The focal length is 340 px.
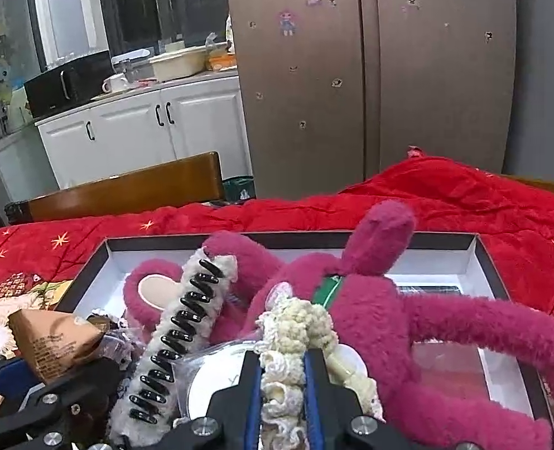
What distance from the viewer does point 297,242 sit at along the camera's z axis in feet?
0.834

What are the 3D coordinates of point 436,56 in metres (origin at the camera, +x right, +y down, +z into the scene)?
(0.475, -0.532, 0.874)

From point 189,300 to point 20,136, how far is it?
2197 millimetres

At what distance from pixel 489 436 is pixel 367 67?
1036mm

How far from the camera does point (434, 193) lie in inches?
13.21

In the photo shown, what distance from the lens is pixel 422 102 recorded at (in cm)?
96.5

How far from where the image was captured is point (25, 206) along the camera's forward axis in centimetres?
52.4

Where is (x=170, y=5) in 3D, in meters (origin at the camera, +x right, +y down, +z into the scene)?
(-0.619, -1.313, 1.650)

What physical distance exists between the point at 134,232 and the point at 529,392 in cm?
37.8

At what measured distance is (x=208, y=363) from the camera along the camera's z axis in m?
0.147

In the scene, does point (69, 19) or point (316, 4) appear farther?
point (69, 19)

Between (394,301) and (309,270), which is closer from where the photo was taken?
(394,301)

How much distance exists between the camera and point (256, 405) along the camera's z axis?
0.083 m

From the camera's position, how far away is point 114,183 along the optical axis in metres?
0.540

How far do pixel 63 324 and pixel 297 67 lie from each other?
101.5cm

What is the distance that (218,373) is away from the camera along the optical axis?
0.459 feet

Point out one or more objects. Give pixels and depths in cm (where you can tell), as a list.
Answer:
- cream crocheted lace scrunchie (287,344)
- magenta plush bear (376,322): 14.4 cm

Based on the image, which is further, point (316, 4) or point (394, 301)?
point (316, 4)
